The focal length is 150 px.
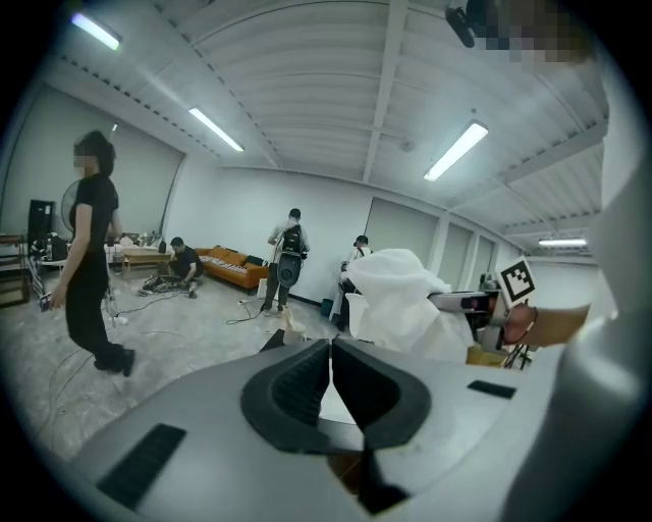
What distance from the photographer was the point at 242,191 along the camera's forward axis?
131.20 inches

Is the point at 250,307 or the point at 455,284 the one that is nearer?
the point at 250,307

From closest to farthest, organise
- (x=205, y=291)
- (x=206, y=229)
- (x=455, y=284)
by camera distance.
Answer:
(x=205, y=291) → (x=455, y=284) → (x=206, y=229)

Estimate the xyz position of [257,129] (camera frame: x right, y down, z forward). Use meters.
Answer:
(-1.188, -2.210, 1.973)

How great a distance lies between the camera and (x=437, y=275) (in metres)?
2.932

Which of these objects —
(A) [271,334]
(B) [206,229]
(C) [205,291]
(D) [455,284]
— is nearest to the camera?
(A) [271,334]

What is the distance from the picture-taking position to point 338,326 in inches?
98.23

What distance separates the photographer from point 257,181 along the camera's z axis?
328.8 centimetres

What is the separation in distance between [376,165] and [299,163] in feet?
5.434

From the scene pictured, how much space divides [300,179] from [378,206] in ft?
5.996

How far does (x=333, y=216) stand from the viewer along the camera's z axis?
3.149 meters

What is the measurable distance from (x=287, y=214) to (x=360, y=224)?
1.580 meters

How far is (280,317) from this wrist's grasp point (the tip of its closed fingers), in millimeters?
2494

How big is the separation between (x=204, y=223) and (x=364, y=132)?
4290 mm

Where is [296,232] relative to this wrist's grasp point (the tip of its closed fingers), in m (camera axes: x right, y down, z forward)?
(-0.437, -0.448, 1.964)

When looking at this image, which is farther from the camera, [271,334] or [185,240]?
[185,240]

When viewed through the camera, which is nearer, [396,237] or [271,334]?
[271,334]

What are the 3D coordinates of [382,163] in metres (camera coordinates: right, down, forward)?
(0.943, -1.701, 2.323)

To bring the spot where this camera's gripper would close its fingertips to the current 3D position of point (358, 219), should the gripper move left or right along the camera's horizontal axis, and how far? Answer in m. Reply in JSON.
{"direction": "right", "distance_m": 0.617}

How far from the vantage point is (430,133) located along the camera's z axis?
1.314 m

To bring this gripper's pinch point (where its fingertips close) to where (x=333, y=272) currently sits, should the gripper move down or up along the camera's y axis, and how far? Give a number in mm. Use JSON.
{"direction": "down", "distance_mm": 181}

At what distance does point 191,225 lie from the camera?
3.101m

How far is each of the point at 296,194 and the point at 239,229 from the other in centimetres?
162.1

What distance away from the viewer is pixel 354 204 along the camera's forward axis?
3103mm

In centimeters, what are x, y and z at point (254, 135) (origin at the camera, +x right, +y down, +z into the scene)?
(-122.6, -210.1, 197.7)

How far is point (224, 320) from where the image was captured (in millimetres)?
1740

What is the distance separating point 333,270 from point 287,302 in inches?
45.26
